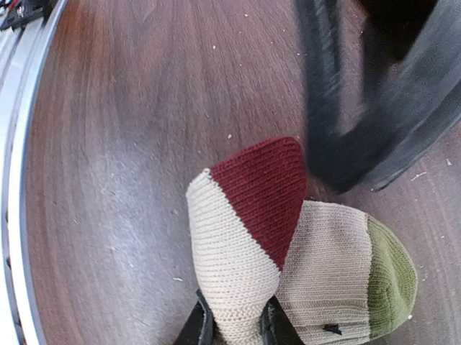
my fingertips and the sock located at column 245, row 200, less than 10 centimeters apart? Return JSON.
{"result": true}

